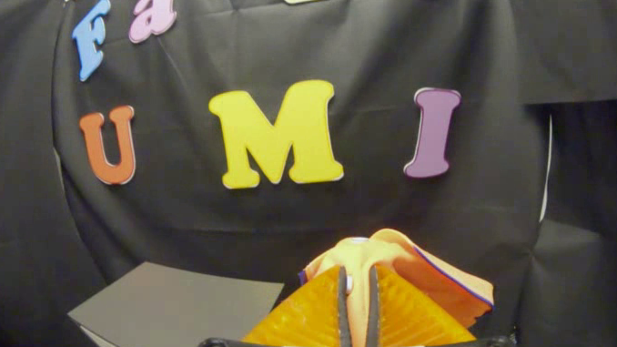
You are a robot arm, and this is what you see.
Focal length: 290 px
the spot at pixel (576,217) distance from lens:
516 mm
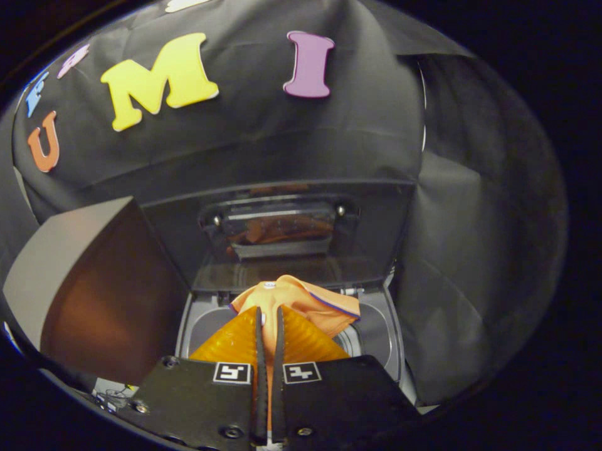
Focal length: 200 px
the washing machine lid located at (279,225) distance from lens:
249 mm
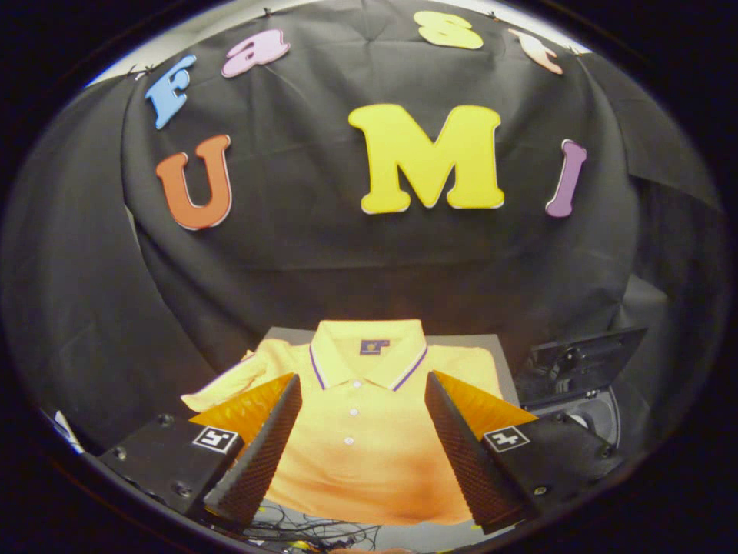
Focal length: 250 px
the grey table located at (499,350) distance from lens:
321 mm
